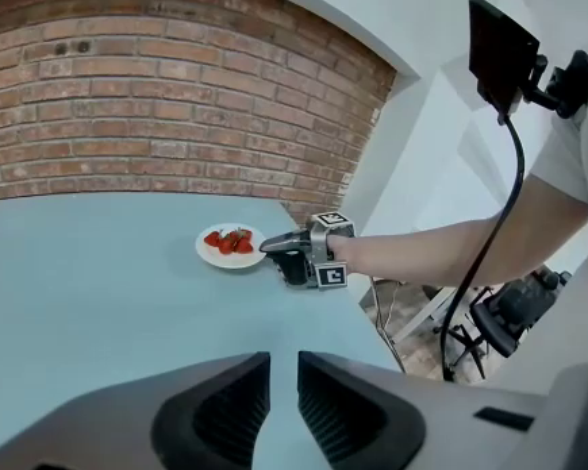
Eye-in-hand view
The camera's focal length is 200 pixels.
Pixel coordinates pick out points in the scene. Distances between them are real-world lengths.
Could you work out the distance between the spot at pixel (369,243) and the spot at pixel (453,122)?
around 90.9 centimeters
Could you work out the distance between the spot at pixel (168,381) and the spot at pixel (258,133)?
around 73.0 centimeters
Could you work out the distance between the spot at pixel (119,376) and the spot at pixel (338,118)?
around 96.6 centimeters
